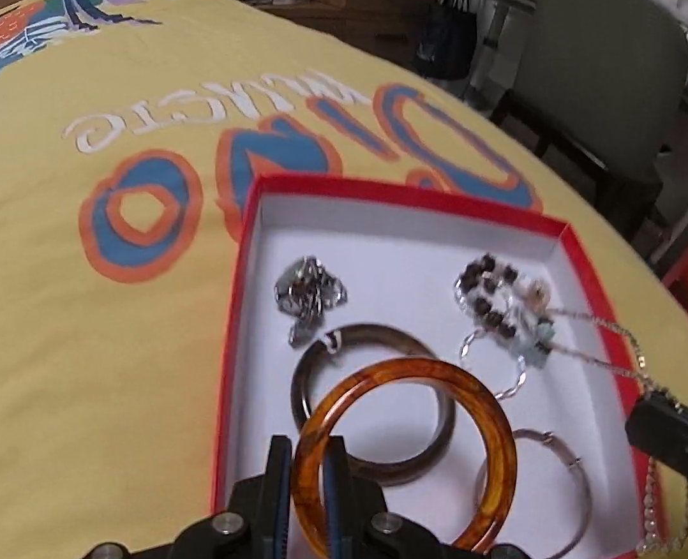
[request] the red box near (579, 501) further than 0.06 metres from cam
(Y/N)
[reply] Y
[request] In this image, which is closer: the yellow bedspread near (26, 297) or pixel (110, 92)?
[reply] The yellow bedspread near (26, 297)
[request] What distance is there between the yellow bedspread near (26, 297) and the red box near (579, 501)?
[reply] 0.312 metres
